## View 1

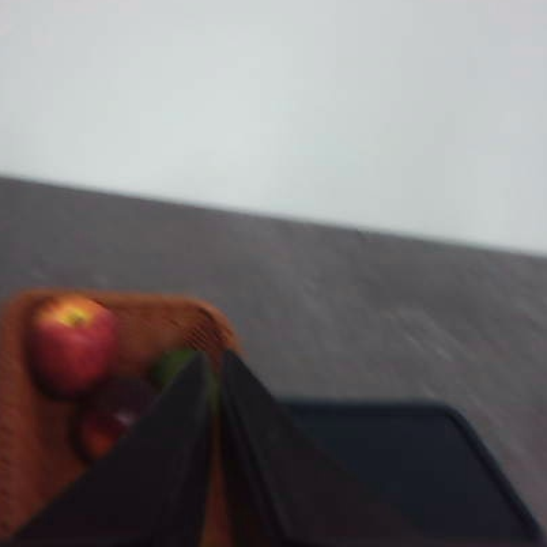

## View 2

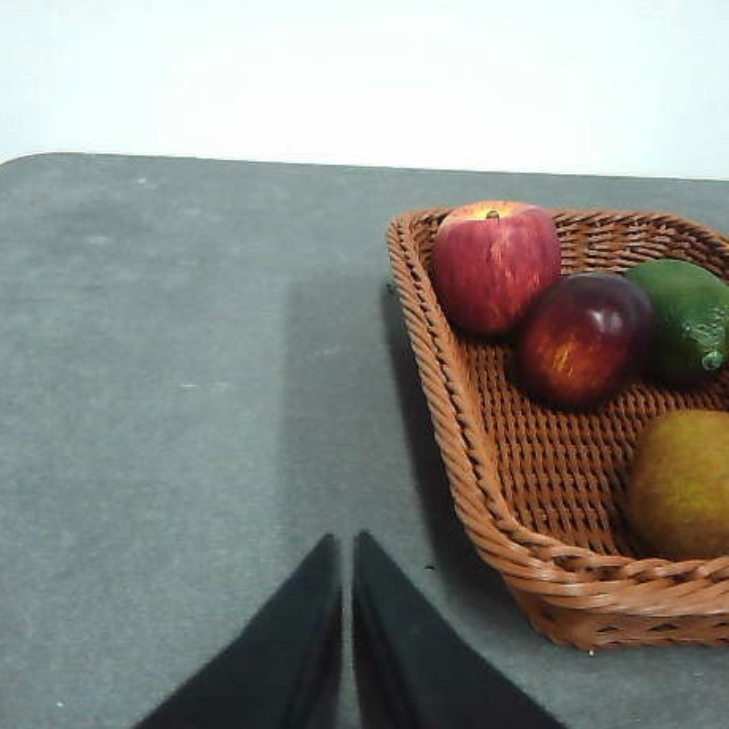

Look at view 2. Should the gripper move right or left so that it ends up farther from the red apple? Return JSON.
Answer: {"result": "left"}
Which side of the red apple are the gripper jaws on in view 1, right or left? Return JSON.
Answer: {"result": "right"}
